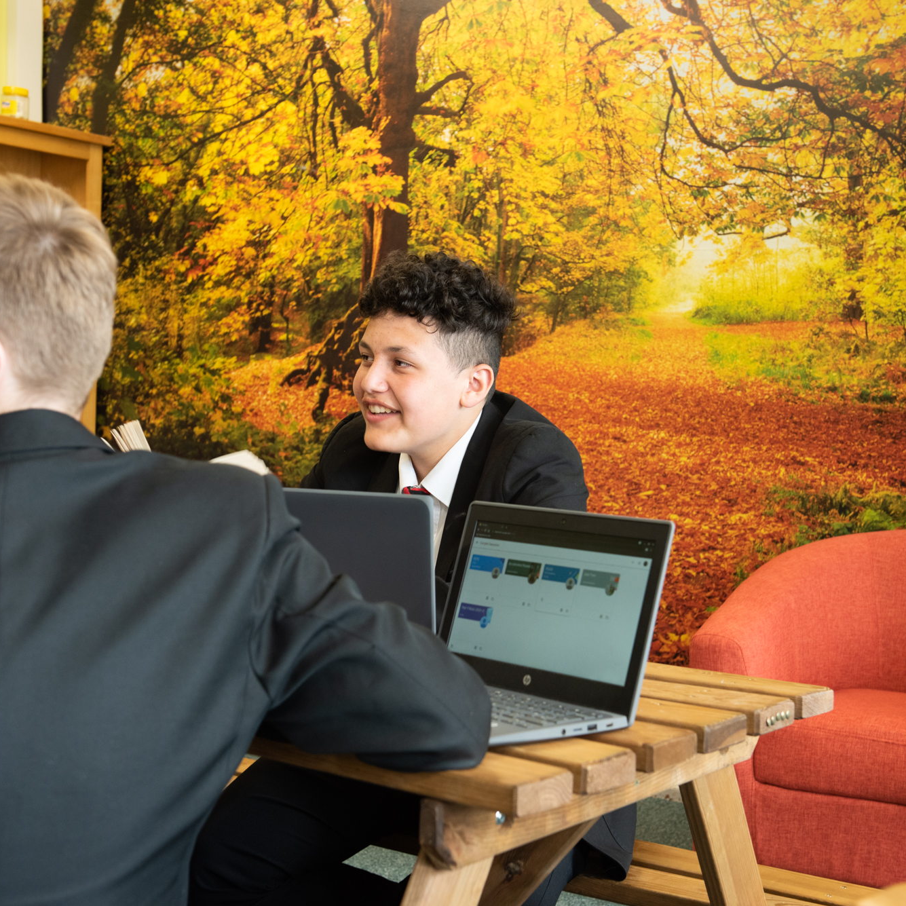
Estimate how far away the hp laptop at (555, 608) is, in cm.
135.1
